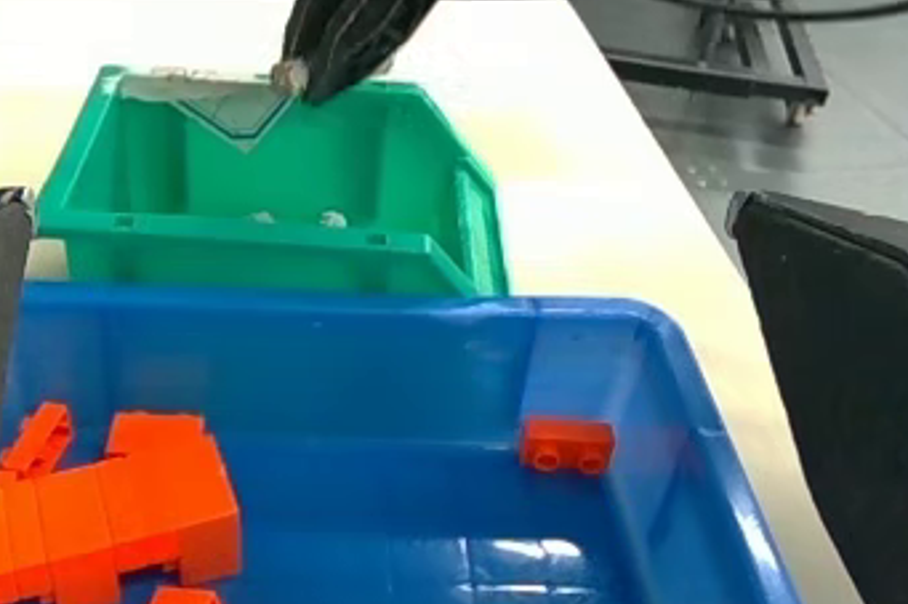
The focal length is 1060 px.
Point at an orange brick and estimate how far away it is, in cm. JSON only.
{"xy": [73, 514], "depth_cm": 29.1}
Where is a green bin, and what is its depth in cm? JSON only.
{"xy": [363, 195], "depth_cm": 45.2}
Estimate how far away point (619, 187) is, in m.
0.511
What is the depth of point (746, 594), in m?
0.253
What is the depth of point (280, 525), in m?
0.326
